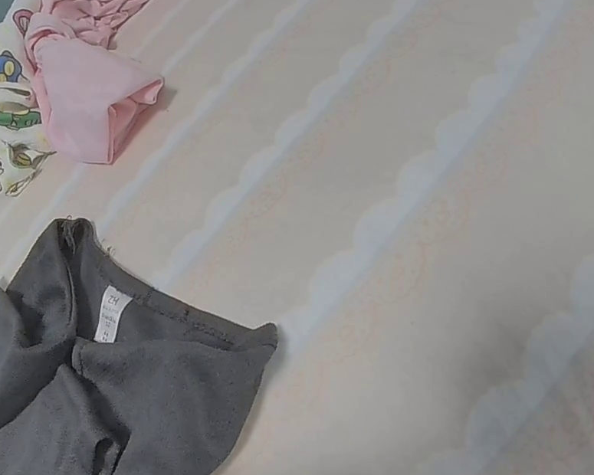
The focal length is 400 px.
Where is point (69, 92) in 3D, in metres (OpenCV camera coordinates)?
(-0.160, -0.121, 0.273)

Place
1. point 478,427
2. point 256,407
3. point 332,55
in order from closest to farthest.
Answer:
point 478,427 → point 256,407 → point 332,55

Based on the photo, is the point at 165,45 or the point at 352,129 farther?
the point at 165,45

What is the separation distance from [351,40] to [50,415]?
273 mm

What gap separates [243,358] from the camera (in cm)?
14.2

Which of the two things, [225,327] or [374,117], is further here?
[374,117]

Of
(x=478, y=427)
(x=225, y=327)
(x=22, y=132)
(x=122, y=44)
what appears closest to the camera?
(x=478, y=427)

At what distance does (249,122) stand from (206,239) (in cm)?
8.0

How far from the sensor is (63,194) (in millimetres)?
284

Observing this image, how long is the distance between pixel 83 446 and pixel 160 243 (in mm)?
117

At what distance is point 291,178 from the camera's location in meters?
0.20

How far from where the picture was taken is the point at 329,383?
14.5cm

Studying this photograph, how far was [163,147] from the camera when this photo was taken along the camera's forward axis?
0.26 m

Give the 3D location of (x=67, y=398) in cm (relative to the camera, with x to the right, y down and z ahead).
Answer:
(-11.0, 7.7, 16.2)

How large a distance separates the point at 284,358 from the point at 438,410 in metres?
0.06

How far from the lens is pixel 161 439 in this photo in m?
0.13

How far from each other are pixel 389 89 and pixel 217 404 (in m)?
0.17

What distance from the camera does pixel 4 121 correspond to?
0.989 ft

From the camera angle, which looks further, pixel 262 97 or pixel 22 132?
pixel 22 132

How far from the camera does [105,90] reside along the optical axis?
10.27 inches

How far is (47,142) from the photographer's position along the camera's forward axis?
12.34 inches

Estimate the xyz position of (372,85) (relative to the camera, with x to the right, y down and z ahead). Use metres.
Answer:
(0.042, -0.078, 0.221)
